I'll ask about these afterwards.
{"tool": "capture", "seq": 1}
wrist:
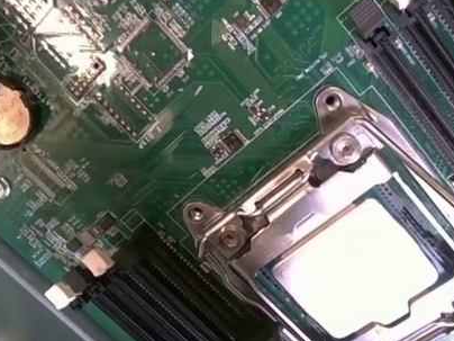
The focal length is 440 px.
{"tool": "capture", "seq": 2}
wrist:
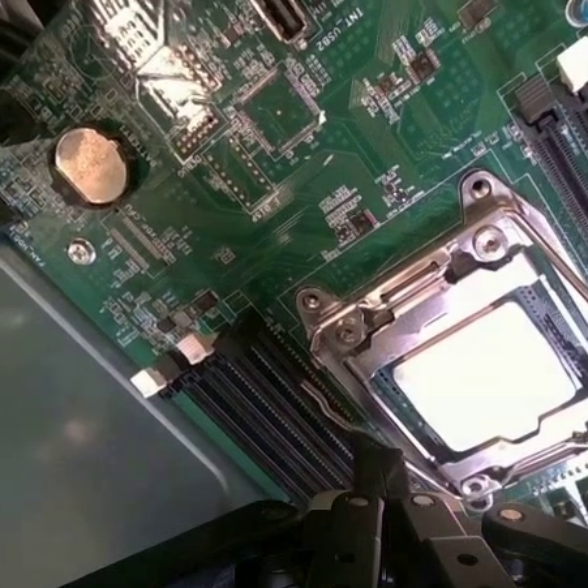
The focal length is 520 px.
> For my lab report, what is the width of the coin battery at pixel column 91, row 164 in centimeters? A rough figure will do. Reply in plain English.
2 cm wide.
